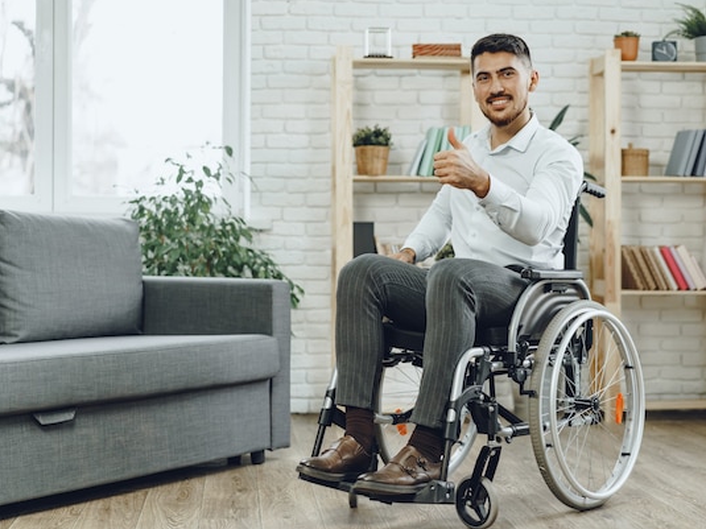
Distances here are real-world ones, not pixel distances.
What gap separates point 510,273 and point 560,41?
2368 millimetres

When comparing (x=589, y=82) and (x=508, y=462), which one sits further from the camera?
(x=589, y=82)

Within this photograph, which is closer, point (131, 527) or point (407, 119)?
point (131, 527)

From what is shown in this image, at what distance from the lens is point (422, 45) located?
4.14 m

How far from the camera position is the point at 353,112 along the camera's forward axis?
4.42m

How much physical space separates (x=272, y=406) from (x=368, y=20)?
1988 mm

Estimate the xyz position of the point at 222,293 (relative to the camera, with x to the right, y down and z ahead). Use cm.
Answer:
(-42, 9, 323)

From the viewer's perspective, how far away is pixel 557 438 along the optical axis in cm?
228

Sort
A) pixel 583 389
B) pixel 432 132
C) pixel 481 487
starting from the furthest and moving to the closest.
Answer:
pixel 432 132 → pixel 583 389 → pixel 481 487

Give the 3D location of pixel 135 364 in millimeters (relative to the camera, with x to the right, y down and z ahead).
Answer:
(-583, 269, 2673)

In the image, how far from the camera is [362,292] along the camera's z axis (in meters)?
2.36

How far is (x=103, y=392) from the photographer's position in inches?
102

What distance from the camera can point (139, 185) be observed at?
4455 mm

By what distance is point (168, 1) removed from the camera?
452 centimetres

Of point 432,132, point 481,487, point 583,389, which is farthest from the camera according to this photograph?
point 432,132

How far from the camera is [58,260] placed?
3147 mm

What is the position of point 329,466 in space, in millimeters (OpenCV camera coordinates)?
(-53, 452, 2223)

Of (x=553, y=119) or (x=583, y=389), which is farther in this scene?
(x=553, y=119)

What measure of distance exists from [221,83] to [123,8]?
0.54 m

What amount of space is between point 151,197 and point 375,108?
3.48ft

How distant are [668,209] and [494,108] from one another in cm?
222

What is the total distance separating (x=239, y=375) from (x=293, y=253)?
4.75ft

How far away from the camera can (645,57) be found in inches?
177
